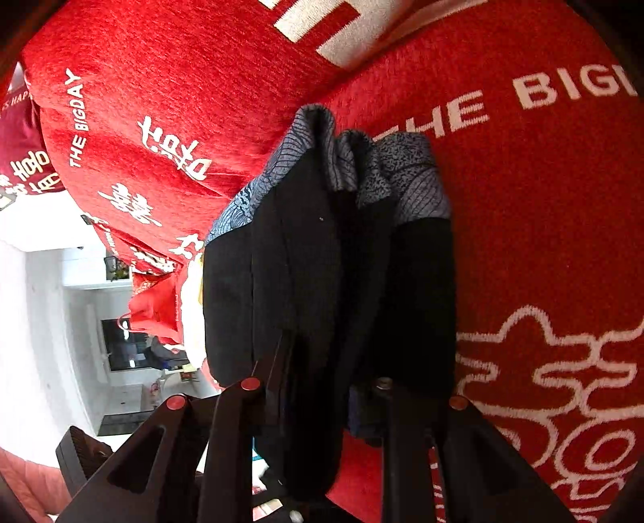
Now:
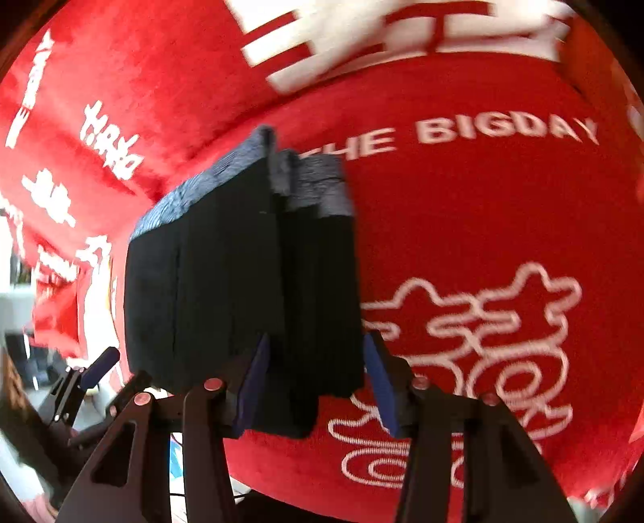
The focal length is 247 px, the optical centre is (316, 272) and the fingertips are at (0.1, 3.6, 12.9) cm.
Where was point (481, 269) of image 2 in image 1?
[606, 298]
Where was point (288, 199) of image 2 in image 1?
[358, 194]
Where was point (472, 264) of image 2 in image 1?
[597, 291]
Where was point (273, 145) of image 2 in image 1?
[328, 129]
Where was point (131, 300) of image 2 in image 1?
[208, 305]
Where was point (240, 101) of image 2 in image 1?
[296, 84]
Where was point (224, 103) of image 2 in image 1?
[278, 90]
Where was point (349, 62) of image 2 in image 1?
[408, 18]
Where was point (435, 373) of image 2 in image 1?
[527, 430]
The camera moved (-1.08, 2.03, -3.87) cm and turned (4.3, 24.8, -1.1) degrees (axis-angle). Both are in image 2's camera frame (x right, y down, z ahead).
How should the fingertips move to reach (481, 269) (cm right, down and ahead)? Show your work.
In image 1: (606, 298)
Lens distortion: too large to triangulate
Depth: about 13.1 cm
Right of the camera: about 10.4 cm
Down from the camera: about -0.2 cm
From the fingertips = (right, down, depth) - fingertips = (10.4, -0.2, 13.1) - (0.1, 3.6, 12.9) = (10.3, -3.8, 0.2) cm
Between the fingers? no
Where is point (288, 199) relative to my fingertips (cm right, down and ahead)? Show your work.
In image 1: (358, 194)
Lens distortion: small
Corrected for the turn = (358, 194) rotated by (-4.3, -24.8, 1.1) degrees = (251, 213)
Shift in x = 251 - 288 = -37 px
Pixels from centre = 251 - 316 = -65 px
Depth = (focal length * move right - pixels from centre * move ahead) / shift = (247 * (-1.08) - (-65) * (-3.87)) / (-37) = (-266.76 - 251.55) / (-37) = -518.31 / (-37) = 14.0 cm
Right of the camera: about -1.6 cm
Down from the camera: about -4.3 cm
From the fingertips = (right, down, depth) - fingertips = (-1.6, -4.3, 14.0) - (0.1, 3.6, 12.9) = (-1.7, -7.9, 1.1) cm
Between the fingers? no
